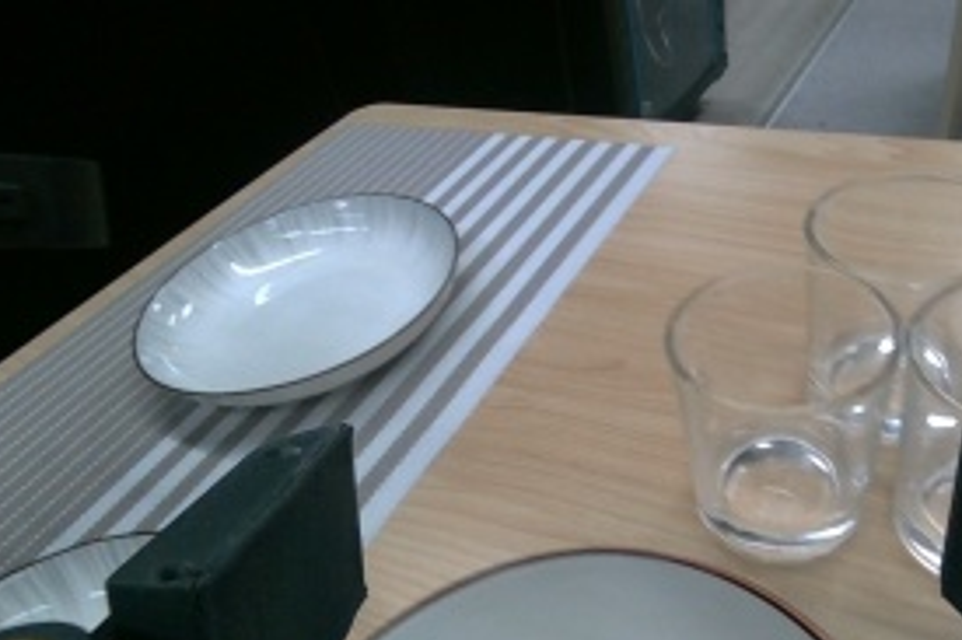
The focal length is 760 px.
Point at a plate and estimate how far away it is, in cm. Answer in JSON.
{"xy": [309, 295], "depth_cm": 46.0}
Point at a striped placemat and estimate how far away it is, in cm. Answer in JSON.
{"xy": [75, 463], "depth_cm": 38.7}
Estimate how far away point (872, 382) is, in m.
0.219
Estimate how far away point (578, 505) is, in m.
0.313
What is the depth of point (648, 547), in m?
0.295
